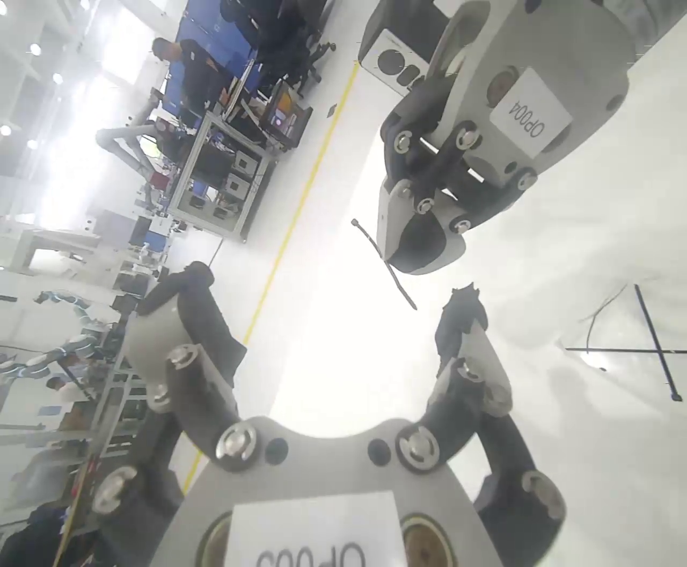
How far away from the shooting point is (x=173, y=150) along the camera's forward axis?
9.776 ft

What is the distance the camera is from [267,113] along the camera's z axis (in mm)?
2661

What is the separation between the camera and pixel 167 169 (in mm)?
2946

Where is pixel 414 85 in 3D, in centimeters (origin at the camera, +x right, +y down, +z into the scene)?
(6.1, -14.2, 17.3)

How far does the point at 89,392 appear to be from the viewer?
3.21 m

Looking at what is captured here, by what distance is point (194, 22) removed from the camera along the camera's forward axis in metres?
2.93

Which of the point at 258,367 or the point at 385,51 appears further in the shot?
the point at 258,367

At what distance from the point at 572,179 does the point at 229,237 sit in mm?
3333

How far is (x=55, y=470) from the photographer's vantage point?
2.73 metres

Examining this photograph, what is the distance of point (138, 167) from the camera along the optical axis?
2782 mm

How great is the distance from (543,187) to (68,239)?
246.40 inches

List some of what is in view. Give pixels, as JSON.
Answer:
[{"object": "black zip tie", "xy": [399, 285]}]

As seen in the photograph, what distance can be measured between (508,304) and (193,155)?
11.154ft

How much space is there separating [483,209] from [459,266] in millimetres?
253

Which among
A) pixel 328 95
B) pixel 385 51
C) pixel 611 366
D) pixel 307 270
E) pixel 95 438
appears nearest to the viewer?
pixel 385 51

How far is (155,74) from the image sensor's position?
3377 millimetres

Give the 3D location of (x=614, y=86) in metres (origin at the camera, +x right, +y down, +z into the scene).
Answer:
(0.107, -0.073, 0.090)

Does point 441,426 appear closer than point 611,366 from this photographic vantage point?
Yes
